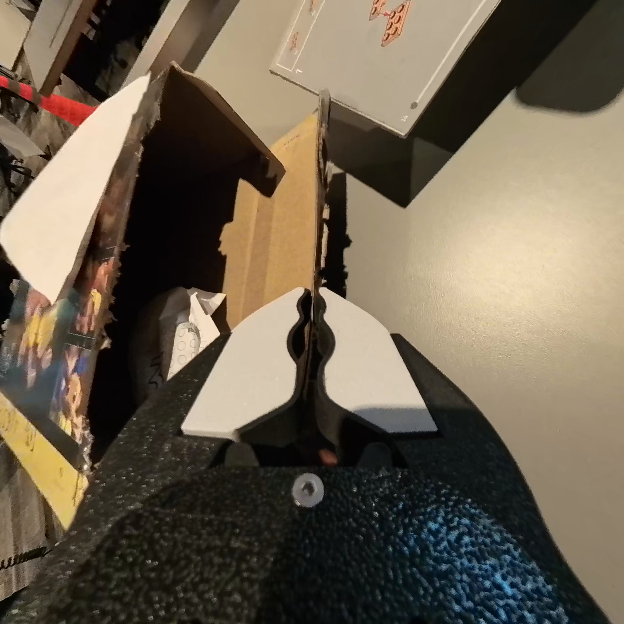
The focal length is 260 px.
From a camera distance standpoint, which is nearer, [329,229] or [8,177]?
[329,229]

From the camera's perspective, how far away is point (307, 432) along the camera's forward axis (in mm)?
170

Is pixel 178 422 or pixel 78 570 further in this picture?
pixel 178 422

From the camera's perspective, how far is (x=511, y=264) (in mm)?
142

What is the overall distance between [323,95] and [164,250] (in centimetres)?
18.3

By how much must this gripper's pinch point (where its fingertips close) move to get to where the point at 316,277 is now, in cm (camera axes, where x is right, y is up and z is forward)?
(0.3, 0.7, -0.6)

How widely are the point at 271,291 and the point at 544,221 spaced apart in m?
0.155

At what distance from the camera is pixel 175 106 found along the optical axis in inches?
6.15

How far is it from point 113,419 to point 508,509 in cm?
21.9

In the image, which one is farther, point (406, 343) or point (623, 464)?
point (623, 464)

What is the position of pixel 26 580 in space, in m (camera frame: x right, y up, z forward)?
(-1.972, -1.853, 1.808)

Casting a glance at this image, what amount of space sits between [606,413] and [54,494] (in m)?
0.282

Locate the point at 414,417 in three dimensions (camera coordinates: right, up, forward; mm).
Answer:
(26, -27, 66)

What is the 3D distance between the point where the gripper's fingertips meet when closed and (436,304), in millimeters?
77

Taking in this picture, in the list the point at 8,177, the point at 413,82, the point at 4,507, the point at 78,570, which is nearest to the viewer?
the point at 78,570

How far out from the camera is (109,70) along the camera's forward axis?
7.379 ft

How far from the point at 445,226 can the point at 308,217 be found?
0.278 ft

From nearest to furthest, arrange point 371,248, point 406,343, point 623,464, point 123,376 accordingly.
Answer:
point 406,343
point 623,464
point 371,248
point 123,376

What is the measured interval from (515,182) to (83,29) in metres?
1.850

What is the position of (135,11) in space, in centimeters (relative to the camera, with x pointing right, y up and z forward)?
(-99.0, 168.8, 147.0)

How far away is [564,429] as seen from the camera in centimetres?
12.1

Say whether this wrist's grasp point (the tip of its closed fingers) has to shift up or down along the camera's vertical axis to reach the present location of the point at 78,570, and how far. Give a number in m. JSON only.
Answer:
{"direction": "down", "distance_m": 0.052}

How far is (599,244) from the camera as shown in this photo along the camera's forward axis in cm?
12.6

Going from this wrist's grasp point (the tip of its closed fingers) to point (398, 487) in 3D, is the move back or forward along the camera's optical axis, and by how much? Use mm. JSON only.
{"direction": "back", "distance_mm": 93}

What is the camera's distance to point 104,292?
0.145 m

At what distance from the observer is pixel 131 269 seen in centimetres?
25.7

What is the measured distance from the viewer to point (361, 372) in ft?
0.259
